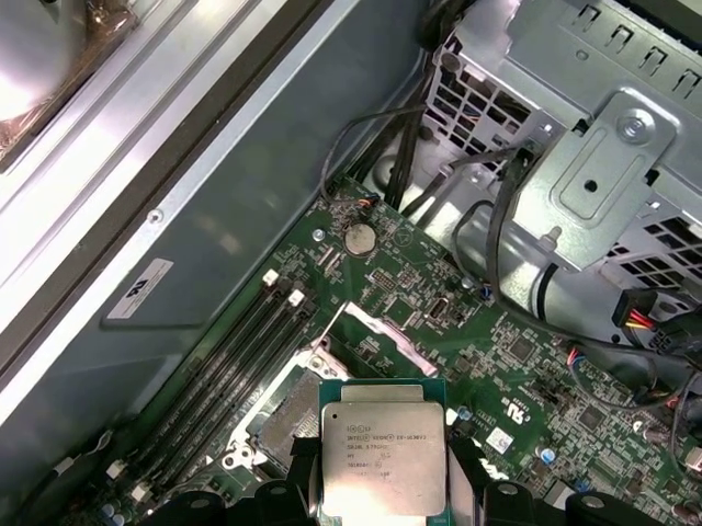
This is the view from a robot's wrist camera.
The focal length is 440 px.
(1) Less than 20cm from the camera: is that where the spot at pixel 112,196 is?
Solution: no
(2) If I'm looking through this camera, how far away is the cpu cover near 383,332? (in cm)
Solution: 27.5
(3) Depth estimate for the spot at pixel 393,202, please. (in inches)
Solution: 11.7
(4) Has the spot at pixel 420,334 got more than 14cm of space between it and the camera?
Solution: yes
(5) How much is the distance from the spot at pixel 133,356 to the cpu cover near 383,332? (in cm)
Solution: 14.2
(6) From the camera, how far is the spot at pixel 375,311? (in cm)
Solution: 27.7
